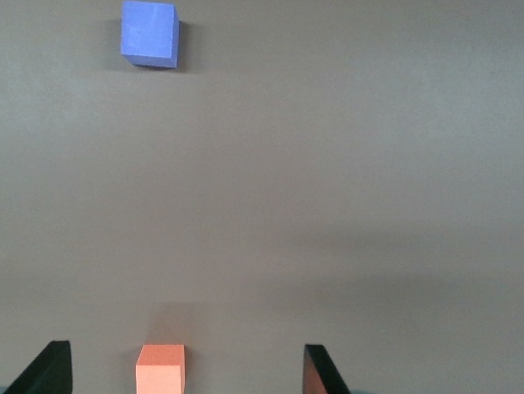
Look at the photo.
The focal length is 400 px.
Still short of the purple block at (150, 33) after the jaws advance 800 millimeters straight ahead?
Nope

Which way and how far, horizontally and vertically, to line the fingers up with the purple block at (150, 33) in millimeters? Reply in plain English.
Along its own axes, the gripper should go toward the purple block at (150, 33) by 64 millimeters to the left and 227 millimeters up.

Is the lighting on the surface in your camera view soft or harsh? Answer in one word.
Soft

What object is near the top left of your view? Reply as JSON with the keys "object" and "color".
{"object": "block", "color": "blue"}

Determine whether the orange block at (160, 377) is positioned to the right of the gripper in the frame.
Nope

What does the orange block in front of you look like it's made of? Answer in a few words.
Painted wood, or possibly plastic

